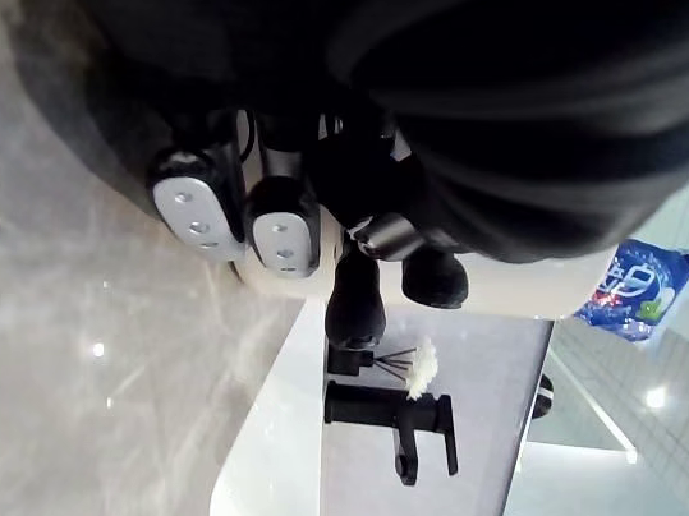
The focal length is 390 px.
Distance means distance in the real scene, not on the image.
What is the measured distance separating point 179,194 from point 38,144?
2.5cm

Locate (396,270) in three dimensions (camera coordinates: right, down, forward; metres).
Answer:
(0.021, 0.005, 0.155)

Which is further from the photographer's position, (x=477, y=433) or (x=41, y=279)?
(x=477, y=433)

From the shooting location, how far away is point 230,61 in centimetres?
6.6

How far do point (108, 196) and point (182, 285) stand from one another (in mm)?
39

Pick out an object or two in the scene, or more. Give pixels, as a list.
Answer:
- tube (648, 288)

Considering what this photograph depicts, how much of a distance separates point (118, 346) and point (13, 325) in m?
0.028

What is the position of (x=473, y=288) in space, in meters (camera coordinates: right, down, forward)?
(0.052, 0.013, 0.155)

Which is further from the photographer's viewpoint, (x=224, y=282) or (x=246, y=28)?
(x=224, y=282)

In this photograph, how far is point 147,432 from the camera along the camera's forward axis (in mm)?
103

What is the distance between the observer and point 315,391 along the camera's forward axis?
412mm

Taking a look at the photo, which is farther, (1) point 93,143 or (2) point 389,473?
(2) point 389,473

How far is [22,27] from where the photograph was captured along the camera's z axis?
63mm

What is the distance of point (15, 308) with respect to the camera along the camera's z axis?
0.213ft

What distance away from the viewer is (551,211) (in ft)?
0.177

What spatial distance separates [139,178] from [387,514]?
67.4 centimetres

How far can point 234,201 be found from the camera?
0.096 metres

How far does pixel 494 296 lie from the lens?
15.5cm
